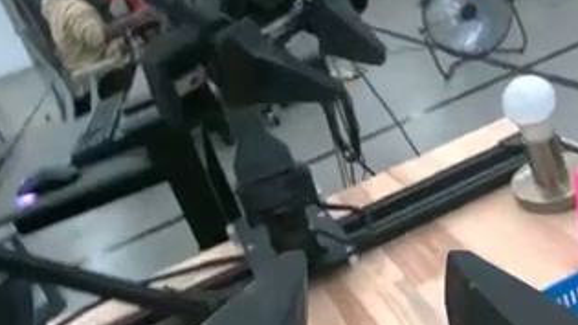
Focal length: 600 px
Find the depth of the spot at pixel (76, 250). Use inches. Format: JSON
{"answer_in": 125.4}

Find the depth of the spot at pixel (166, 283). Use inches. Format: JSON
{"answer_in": 32.4}

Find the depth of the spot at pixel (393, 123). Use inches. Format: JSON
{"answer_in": 128.3}

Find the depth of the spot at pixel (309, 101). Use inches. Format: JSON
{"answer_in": 14.4}

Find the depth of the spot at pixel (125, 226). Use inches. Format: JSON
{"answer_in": 128.1}

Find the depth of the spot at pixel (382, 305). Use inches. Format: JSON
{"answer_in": 25.2}

